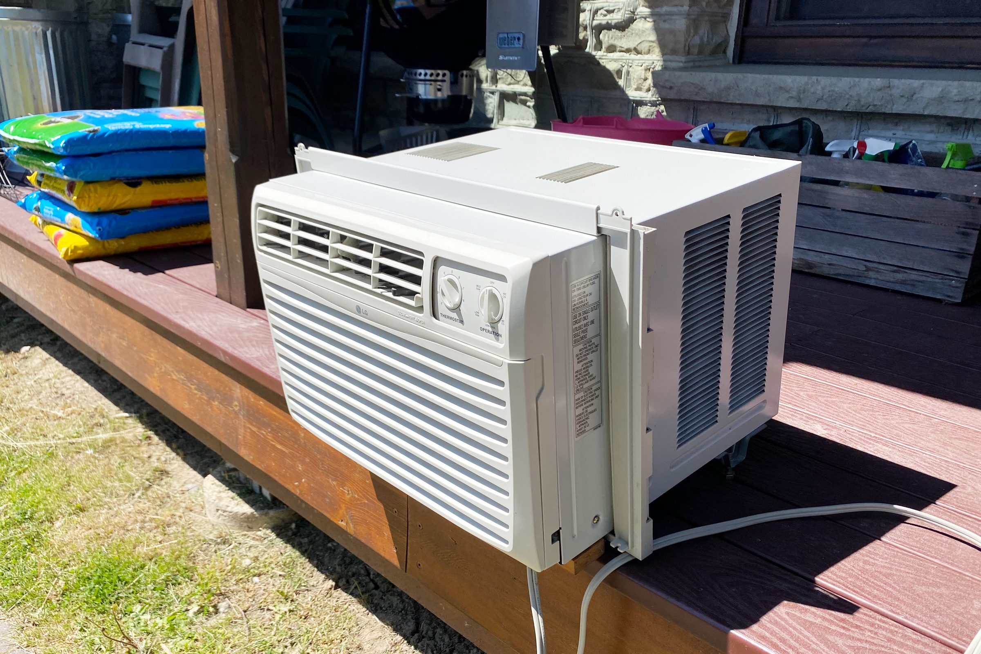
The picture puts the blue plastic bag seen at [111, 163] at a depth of 2.60 m.
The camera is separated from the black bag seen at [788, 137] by 2.75 m.
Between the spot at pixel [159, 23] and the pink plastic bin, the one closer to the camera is the pink plastic bin.
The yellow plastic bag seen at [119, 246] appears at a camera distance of 2.69 m.
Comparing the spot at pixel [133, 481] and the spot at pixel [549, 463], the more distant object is the spot at pixel [133, 481].
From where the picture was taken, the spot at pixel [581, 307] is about 1.55 m away.
